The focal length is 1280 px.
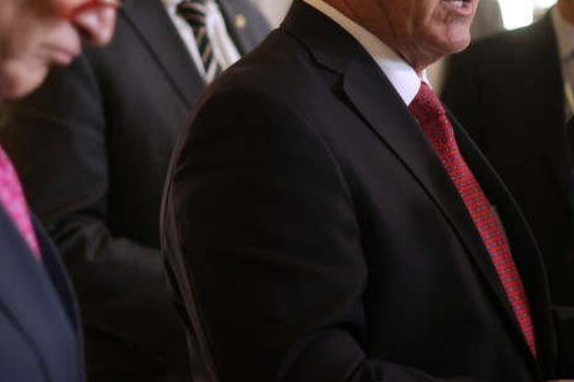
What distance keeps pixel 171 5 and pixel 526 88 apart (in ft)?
2.60

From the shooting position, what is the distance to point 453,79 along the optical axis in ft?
9.29

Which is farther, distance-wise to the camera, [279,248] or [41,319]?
[279,248]

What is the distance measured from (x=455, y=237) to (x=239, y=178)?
31 centimetres

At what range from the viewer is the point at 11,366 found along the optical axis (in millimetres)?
1057

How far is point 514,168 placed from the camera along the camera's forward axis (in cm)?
272

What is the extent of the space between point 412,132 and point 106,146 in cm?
77

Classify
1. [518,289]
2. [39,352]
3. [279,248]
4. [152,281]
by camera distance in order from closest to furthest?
1. [39,352]
2. [279,248]
3. [518,289]
4. [152,281]

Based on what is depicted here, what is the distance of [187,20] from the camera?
8.55ft

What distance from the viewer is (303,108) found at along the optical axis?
1.64 m

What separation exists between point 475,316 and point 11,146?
1.03 metres

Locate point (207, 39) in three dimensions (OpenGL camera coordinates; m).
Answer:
(-0.16, 0.31, -2.59)

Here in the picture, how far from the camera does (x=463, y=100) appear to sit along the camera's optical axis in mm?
2803

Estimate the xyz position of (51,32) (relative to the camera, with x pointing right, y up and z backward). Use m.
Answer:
(-0.20, 0.14, -1.10)

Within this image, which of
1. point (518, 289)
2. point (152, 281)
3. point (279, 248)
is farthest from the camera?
point (152, 281)

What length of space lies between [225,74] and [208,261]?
11.3 inches

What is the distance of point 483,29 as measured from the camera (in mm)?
3727

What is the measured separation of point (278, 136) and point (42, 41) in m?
0.52

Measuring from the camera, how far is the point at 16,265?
3.60ft

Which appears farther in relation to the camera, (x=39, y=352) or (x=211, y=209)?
(x=211, y=209)

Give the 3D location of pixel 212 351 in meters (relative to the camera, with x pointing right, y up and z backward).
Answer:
(-0.09, -0.20, -1.58)

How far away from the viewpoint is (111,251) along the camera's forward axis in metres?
2.22

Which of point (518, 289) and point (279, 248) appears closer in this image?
point (279, 248)
